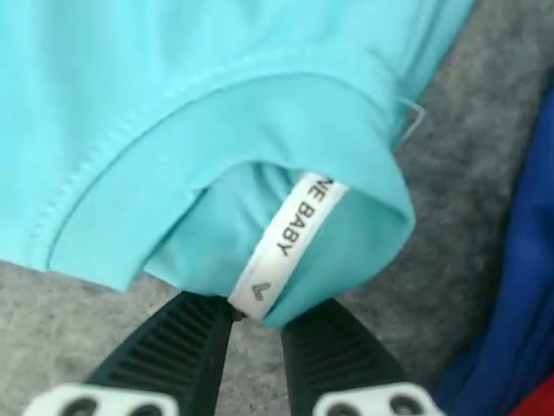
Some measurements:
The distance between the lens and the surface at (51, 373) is 5.3 in.
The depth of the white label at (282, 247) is 4.1 in.
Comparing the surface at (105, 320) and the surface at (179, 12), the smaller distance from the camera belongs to the surface at (179, 12).
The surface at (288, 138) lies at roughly 3.9 in from the camera.
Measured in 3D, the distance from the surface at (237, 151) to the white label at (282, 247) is 1.1 in.
